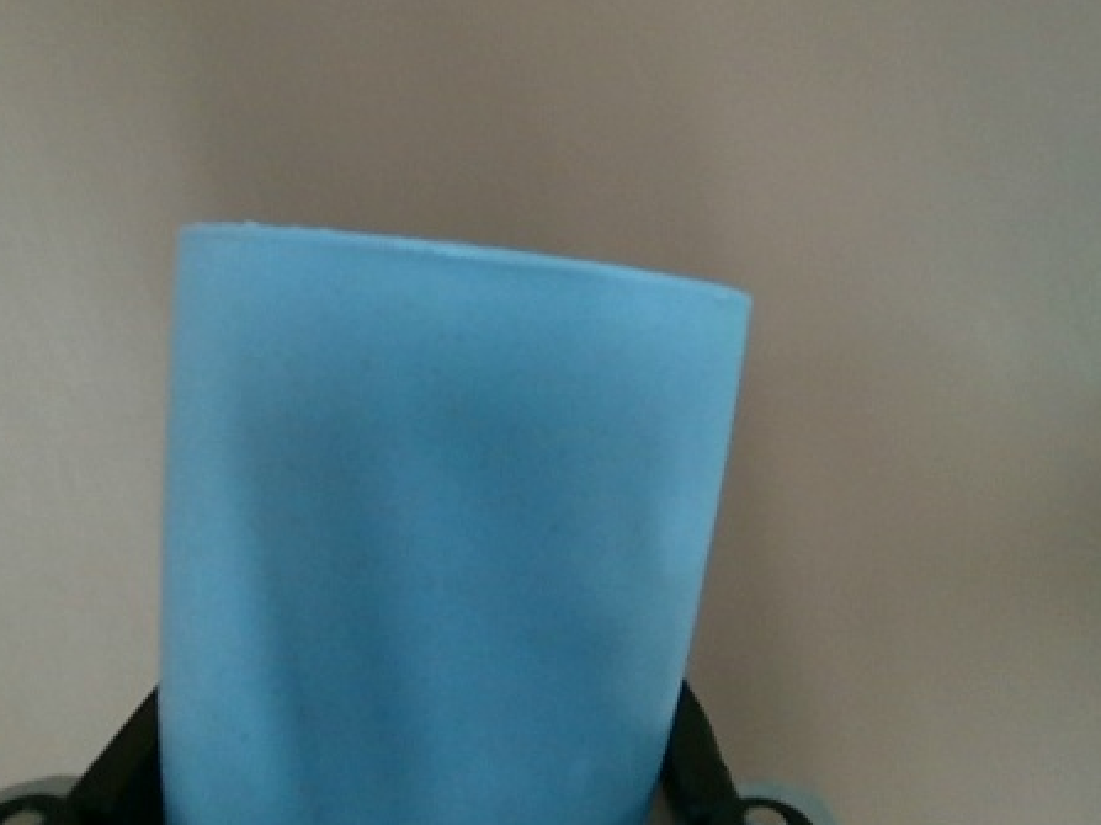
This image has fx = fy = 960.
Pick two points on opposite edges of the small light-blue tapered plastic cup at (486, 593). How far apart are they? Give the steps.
True size ~ 7.0 cm
Edges: (163, 573), (696, 607)
Size in the image = sqrt((696 - 163)**2 + (607 - 573)**2) = 534 px
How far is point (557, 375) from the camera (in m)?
0.105
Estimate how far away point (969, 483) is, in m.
0.478
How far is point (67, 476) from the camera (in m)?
0.367
